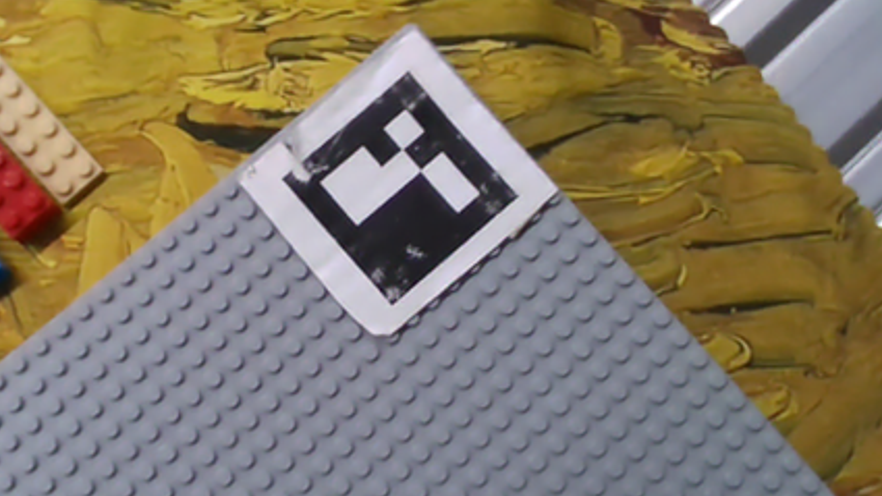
Does dragging the grey baseplate rightward take it away from the middle of the image? no
Does hugging the right side of the frame give less or more clearance from the grey baseplate than hugging the left side? more
